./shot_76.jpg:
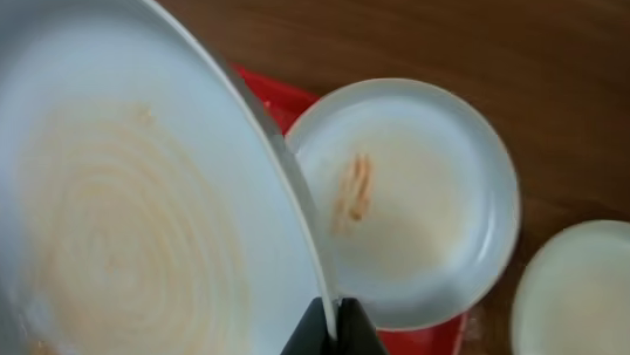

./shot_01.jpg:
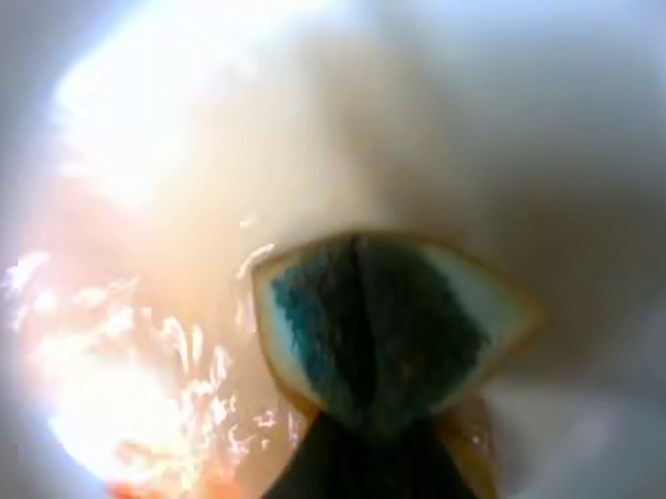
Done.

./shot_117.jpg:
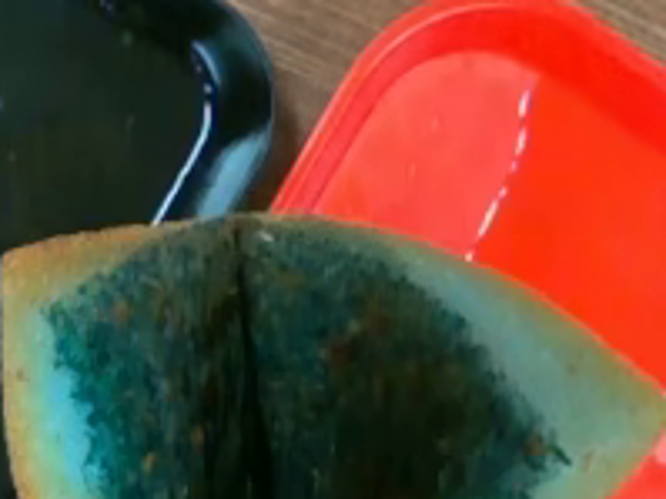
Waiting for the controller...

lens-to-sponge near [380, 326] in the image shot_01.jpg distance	80 mm.
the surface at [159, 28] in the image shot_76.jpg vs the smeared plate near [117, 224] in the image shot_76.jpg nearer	The surface at [159, 28] in the image shot_76.jpg.
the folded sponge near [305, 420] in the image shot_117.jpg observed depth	82 mm.
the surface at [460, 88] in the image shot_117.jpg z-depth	291 mm.
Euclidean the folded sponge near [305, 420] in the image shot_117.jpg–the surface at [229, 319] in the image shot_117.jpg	10 mm.
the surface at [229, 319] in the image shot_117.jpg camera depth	84 mm.
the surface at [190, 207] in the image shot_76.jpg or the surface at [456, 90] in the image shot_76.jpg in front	The surface at [190, 207] in the image shot_76.jpg.
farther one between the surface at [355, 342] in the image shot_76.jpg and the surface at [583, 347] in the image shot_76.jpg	The surface at [583, 347] in the image shot_76.jpg.
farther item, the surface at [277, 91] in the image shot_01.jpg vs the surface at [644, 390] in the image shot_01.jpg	The surface at [644, 390] in the image shot_01.jpg.
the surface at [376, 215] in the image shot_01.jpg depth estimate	87 mm.
